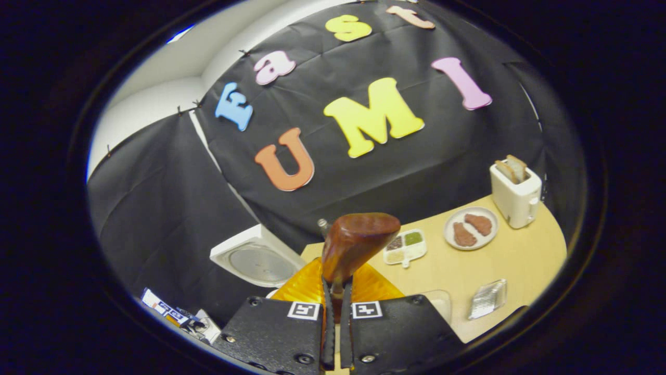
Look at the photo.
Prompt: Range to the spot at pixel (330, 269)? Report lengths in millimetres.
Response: 91mm

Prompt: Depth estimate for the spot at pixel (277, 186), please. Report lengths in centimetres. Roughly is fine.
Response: 88cm

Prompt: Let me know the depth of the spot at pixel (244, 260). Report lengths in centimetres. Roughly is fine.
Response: 38cm

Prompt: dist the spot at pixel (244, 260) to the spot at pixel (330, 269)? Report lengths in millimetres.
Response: 410mm

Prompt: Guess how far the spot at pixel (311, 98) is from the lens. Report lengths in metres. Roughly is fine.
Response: 0.66m

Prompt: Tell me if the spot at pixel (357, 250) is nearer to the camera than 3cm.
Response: no

